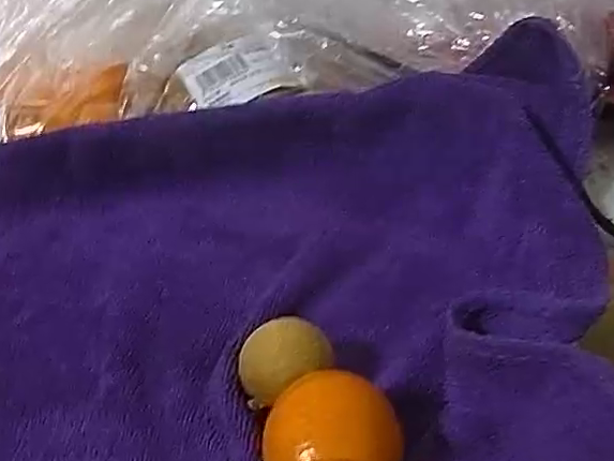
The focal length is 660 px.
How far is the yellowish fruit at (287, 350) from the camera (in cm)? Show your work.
True size: about 2.5 cm
Endpoints: (239, 381), (320, 330)
Apparent size = sqrt((320 - 239)^2 + (381 - 330)^2) = 96 px
Depth = focal length * true size / apparent size = 660 * 2.5 / 96 = 17.2 cm
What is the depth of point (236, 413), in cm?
17.4
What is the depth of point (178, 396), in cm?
18.5
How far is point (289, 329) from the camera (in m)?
0.171
